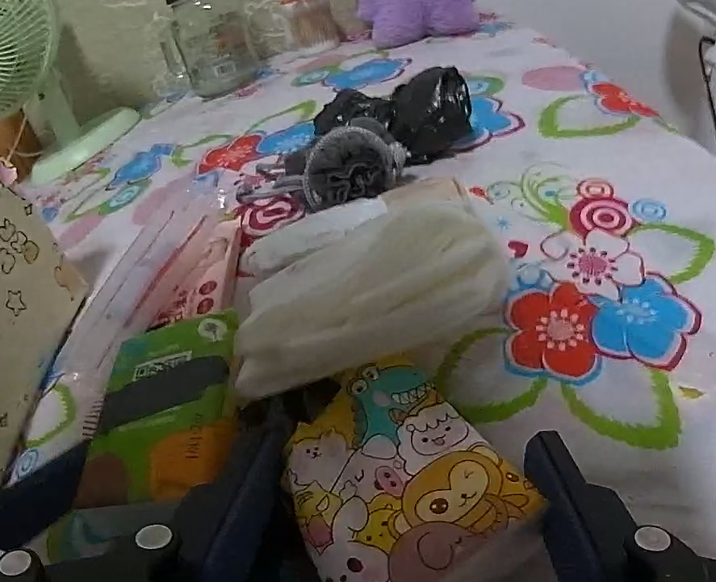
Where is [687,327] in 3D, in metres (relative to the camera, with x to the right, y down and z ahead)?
(0.106, 0.011, 0.135)

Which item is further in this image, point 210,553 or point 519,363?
point 519,363

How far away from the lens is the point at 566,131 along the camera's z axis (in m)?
0.253

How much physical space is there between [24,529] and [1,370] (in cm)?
9.9

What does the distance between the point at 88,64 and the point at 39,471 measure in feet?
2.298

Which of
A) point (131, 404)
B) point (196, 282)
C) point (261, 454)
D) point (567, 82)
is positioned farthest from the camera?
point (567, 82)

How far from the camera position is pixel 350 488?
0.101 meters

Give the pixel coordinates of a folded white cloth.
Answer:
(367, 295)

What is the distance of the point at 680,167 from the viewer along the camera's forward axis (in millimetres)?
201

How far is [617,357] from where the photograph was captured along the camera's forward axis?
0.136 metres

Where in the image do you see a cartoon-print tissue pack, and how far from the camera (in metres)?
(416, 488), 0.096 metres

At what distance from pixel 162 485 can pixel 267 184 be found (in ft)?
0.695

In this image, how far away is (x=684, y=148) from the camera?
0.700 feet

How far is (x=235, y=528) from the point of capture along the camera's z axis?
0.083m

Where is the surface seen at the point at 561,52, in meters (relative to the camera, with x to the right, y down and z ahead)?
(0.171, -0.210, 0.370)

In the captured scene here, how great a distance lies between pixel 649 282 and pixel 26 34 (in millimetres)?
593

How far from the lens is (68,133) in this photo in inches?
21.96

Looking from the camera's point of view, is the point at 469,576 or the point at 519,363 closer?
the point at 469,576

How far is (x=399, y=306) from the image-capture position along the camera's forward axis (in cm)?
12.0
